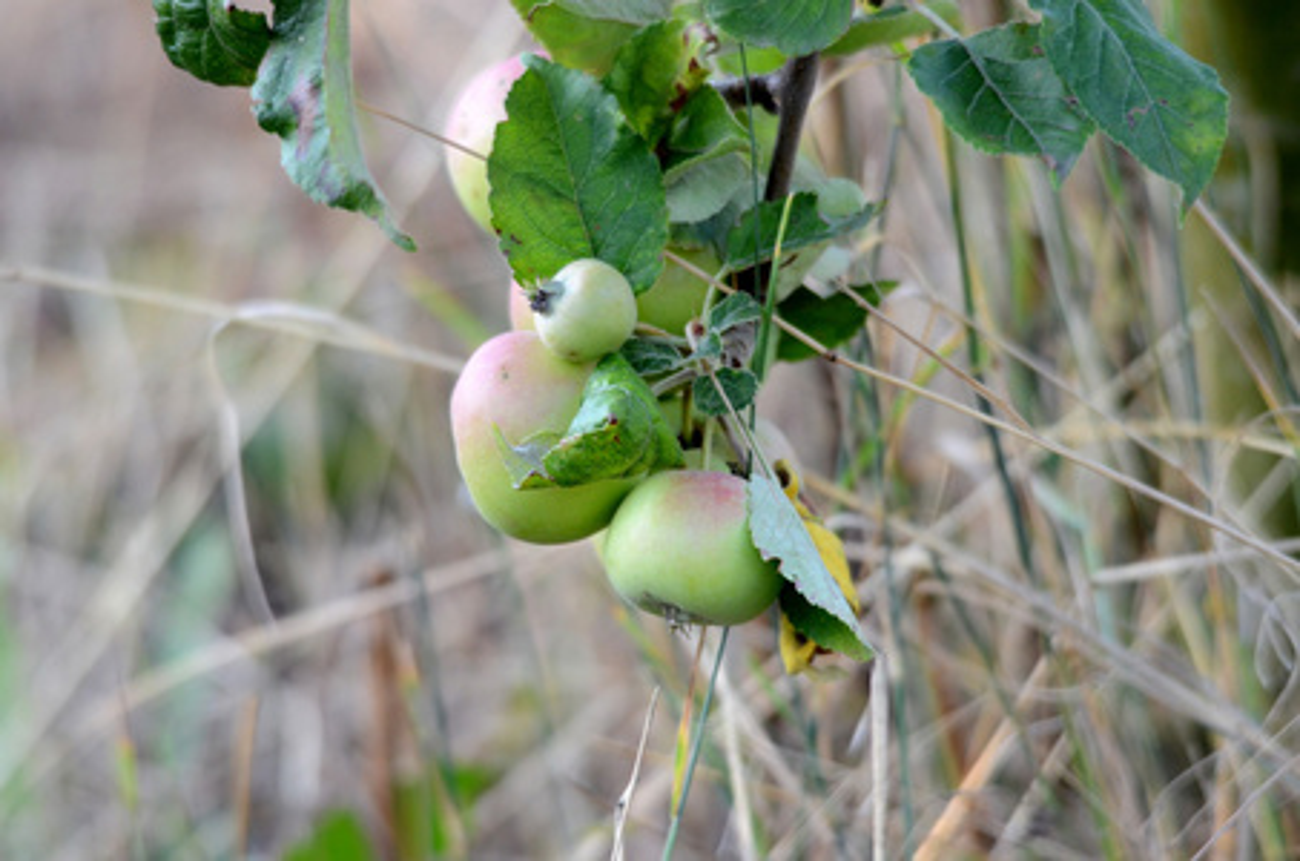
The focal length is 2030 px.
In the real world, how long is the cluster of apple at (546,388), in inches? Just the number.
5.6
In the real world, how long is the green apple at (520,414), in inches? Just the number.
2.1
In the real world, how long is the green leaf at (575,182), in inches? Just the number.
2.6
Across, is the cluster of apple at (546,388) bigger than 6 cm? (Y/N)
Y.
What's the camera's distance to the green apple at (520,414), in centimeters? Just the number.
51.7
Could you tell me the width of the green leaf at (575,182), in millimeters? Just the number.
43
